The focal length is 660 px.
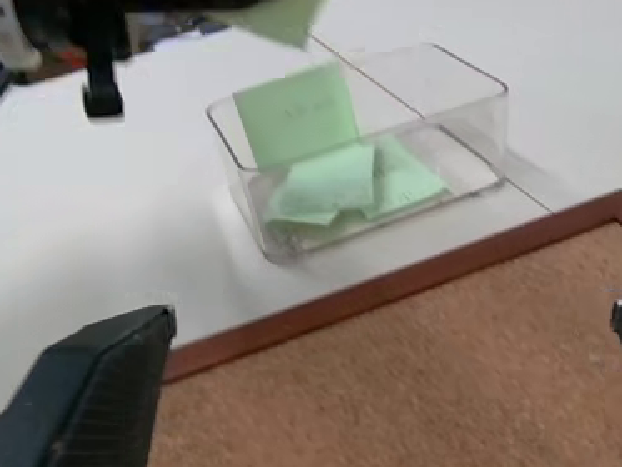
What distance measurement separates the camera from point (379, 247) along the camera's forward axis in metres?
0.336

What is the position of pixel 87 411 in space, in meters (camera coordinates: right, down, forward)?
(-0.023, 0.019, 0.068)

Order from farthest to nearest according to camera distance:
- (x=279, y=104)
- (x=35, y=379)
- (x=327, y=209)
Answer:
(x=279, y=104), (x=327, y=209), (x=35, y=379)

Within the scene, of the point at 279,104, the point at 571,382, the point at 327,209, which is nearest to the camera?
the point at 571,382

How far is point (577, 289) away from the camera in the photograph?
0.271 m

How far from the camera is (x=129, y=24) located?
248mm

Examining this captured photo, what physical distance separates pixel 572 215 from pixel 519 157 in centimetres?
8.1

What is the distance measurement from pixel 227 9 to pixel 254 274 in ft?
0.443

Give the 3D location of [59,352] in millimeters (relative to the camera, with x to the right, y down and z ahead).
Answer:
(-29, 14, 77)

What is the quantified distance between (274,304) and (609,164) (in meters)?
0.202

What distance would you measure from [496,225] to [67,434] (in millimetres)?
294

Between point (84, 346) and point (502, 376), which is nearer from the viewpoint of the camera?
point (84, 346)

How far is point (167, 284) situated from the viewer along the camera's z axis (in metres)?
0.345

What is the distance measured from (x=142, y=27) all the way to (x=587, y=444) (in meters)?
0.219

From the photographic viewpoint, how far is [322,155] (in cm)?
35.8

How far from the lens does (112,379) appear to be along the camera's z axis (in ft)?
0.248

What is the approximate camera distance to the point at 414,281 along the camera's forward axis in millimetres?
293

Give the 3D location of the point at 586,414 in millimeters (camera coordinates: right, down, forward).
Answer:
(95, 62, 219)

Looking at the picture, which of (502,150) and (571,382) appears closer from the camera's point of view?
(571,382)

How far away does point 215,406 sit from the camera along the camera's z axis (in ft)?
0.837

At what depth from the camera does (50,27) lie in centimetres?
23.6

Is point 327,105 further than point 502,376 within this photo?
Yes
